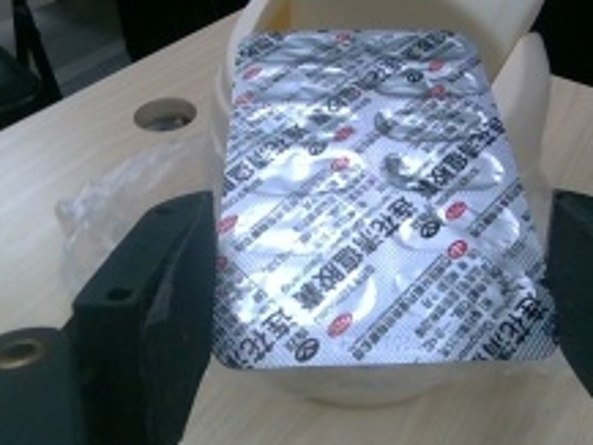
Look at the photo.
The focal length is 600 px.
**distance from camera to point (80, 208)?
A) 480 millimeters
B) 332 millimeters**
B

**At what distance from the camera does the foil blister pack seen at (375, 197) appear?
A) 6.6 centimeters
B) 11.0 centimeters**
B

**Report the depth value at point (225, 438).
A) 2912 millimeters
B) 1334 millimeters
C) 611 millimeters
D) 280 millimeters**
D

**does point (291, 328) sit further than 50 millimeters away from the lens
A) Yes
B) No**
A

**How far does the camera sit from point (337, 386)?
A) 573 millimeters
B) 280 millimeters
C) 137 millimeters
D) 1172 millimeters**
B

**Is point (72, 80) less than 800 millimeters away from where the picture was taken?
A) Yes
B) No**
B

